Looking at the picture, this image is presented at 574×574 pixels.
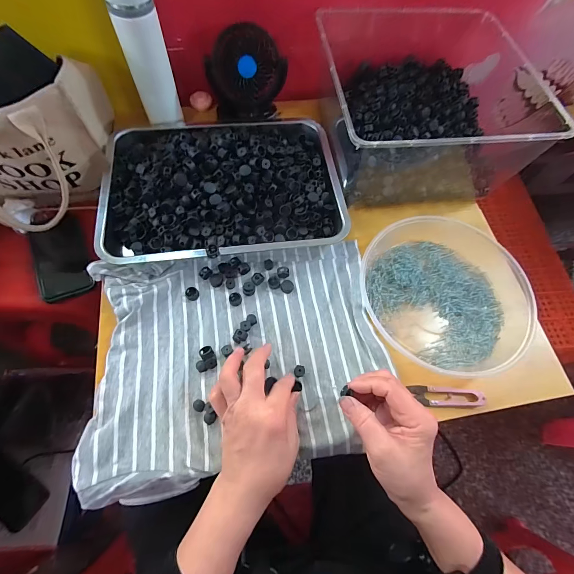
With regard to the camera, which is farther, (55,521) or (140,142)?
(55,521)

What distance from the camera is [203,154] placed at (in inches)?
17.26

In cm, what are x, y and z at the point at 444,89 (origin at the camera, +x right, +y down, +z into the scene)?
(26.8, -33.6, 53.8)

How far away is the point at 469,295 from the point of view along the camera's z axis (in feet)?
1.458

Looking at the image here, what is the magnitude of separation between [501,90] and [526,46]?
8.8 centimetres

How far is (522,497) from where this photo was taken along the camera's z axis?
0.823 meters

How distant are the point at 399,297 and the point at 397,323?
0.037 metres

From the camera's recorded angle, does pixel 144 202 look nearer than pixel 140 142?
Yes

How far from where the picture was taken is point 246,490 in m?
0.291

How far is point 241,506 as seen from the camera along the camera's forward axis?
288 millimetres

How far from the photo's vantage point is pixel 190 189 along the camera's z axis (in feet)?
1.433

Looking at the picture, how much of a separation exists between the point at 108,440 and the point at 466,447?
90.0 centimetres

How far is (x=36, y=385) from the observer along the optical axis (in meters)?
0.666

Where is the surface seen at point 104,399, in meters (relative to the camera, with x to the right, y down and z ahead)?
(-0.211, 0.131, 0.365)

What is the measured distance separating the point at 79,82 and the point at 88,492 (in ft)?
1.715

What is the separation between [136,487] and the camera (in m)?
0.342

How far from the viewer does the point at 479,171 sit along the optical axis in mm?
513

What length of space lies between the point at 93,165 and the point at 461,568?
0.692 meters

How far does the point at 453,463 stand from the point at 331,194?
805 mm

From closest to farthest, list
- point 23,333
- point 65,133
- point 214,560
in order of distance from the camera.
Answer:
point 214,560
point 65,133
point 23,333

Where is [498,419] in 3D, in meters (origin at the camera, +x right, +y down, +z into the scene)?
(0.593, 0.372, 0.887)

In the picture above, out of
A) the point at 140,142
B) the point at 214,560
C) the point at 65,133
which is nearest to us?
the point at 214,560

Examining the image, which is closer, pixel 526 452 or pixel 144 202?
pixel 144 202
